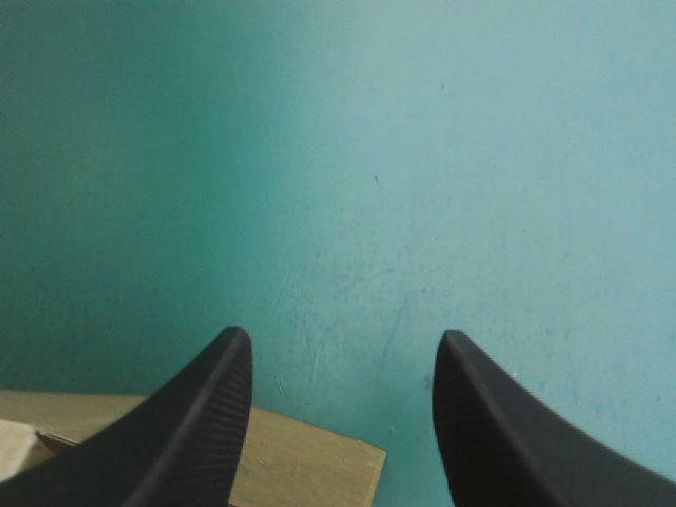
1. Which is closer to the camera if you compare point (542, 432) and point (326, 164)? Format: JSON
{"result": "point (542, 432)"}
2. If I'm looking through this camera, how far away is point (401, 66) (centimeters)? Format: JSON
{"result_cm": 40.1}
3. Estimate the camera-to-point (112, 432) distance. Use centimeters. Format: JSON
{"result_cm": 7.5}
